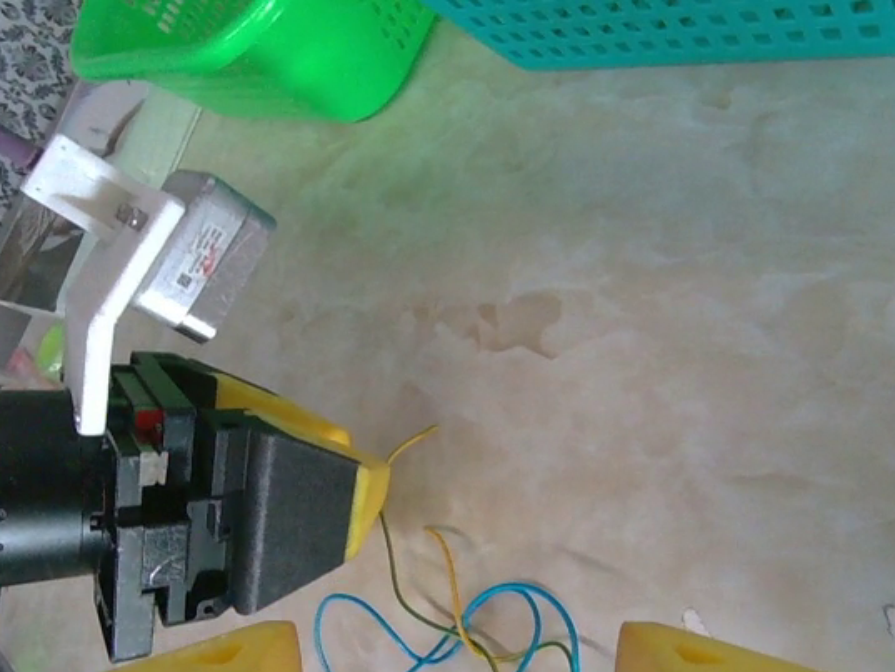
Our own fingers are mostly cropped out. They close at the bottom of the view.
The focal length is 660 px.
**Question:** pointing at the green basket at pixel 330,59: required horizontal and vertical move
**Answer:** 6 centimetres left and 9 centimetres up.

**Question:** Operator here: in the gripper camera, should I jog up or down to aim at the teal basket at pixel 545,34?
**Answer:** Up.

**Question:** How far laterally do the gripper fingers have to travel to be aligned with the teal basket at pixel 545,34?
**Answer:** 4 centimetres right.

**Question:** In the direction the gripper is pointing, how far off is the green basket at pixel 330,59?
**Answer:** 28 centimetres.

